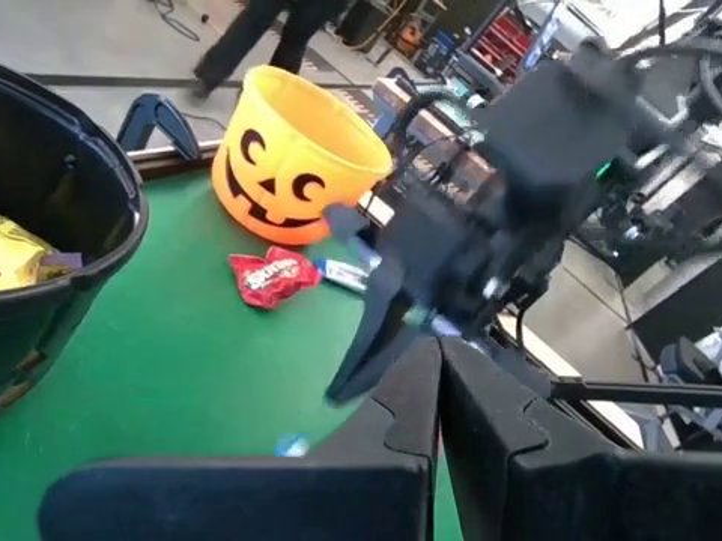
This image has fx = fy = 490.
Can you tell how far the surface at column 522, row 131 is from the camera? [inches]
about 8.8 inches
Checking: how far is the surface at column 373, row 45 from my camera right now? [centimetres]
about 542.9 centimetres
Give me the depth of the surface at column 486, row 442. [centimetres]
about 6.7 centimetres
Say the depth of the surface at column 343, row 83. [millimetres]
about 4545 millimetres
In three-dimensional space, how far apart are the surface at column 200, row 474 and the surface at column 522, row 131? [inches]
about 8.7 inches
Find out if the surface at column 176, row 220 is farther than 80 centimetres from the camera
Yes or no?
no
